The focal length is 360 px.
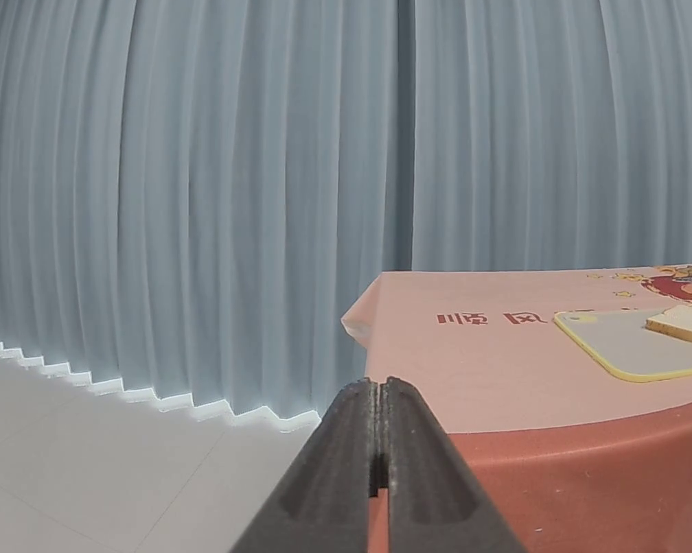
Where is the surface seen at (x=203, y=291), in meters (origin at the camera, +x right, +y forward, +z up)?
(-0.578, 1.423, -0.072)

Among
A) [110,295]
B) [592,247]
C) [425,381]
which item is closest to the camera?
[425,381]

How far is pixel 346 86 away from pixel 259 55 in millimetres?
388

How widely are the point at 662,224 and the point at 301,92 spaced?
151.2 centimetres

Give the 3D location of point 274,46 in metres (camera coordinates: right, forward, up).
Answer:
(-0.288, 1.166, 0.860)

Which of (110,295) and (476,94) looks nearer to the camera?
(476,94)

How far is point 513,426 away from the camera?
0.746 feet

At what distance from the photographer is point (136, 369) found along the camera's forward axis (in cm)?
155.8

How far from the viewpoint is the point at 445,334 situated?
40.9 cm

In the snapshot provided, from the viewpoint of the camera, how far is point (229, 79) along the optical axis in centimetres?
120.7

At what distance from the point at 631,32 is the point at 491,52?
0.653m

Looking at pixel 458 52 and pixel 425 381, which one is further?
pixel 458 52

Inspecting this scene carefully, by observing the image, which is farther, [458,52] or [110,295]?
[110,295]

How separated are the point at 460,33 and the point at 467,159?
0.486 m

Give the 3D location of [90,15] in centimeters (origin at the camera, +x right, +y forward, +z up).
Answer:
(-127.0, 120.5, 117.8)

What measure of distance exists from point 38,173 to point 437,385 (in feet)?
6.650

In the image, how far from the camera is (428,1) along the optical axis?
103.1 cm

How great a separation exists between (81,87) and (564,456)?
1977 millimetres

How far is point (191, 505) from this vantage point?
1005mm

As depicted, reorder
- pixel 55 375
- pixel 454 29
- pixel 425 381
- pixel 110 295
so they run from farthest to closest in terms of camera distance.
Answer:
pixel 55 375, pixel 110 295, pixel 454 29, pixel 425 381

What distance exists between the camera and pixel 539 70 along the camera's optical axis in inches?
42.14

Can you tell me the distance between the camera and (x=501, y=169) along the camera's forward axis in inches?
46.58

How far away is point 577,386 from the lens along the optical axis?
0.865 ft
